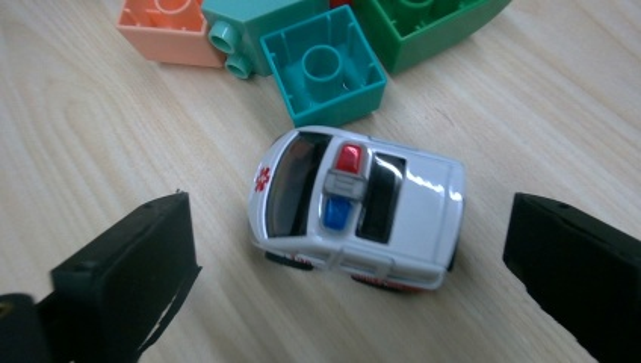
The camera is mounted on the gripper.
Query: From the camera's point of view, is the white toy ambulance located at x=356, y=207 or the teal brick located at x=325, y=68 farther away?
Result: My answer is the teal brick.
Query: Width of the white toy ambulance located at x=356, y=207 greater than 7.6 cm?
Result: no
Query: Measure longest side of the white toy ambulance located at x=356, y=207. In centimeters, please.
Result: Probably 5 cm.
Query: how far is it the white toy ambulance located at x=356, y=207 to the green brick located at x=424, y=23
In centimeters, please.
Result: My estimate is 7 cm.
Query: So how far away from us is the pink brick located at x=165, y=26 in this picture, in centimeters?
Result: 11 cm from the camera.
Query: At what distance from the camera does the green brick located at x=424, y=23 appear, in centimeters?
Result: Looks like 11 cm.
